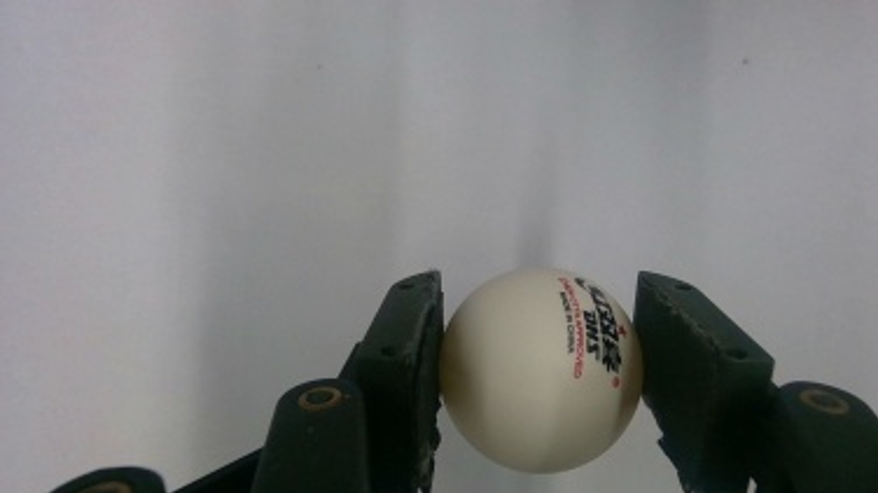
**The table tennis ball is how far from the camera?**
7.3 centimetres, roughly.

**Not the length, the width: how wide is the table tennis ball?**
3.3 centimetres wide.

